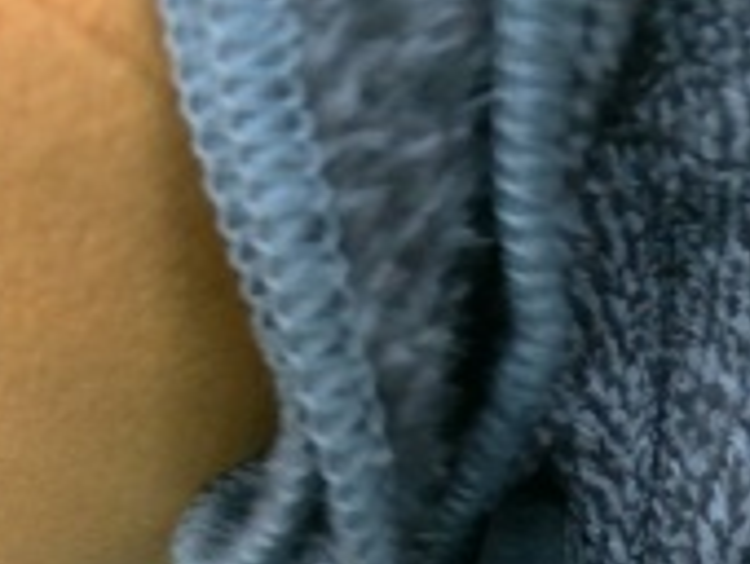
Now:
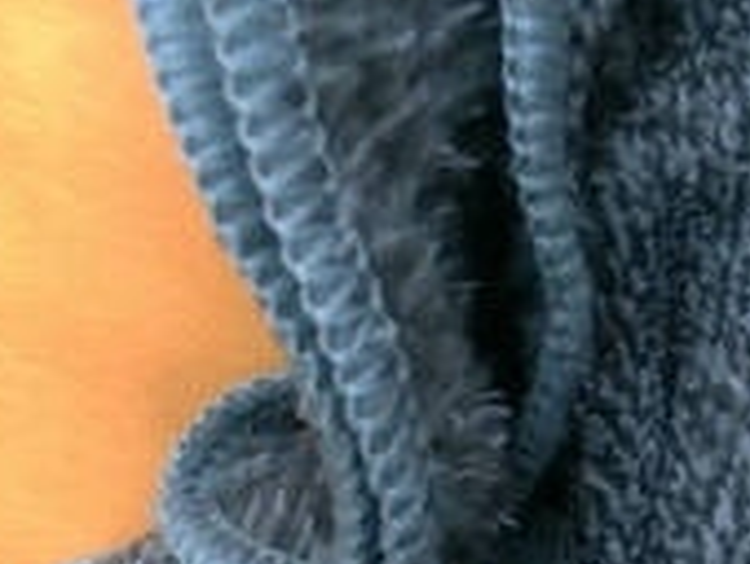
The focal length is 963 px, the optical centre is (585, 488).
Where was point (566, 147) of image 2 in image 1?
moved
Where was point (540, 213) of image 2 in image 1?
moved
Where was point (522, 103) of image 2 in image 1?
moved
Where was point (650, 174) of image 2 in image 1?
moved
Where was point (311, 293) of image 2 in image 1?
moved
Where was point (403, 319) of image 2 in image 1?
moved
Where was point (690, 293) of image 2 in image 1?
moved
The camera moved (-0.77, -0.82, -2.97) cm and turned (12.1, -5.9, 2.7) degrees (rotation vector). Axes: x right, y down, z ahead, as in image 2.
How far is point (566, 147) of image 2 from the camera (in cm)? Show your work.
Match in image 1: it moved, so can't triangulate
Depth ~ 7.6 cm
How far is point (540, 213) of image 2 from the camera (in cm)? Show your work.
Match in image 1: it moved, so can't triangulate
Depth ~ 7.7 cm
